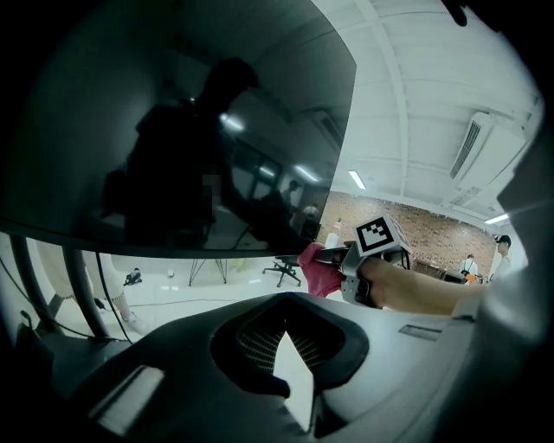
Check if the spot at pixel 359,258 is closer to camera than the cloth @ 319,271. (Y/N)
Y.
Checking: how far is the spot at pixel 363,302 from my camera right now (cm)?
16.0 cm from the camera.
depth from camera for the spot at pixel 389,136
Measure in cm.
Maybe 155.5 cm.
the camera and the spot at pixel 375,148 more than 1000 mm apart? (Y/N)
Y.
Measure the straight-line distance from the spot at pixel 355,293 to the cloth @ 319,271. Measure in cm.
Around 9.5 cm, point to point.
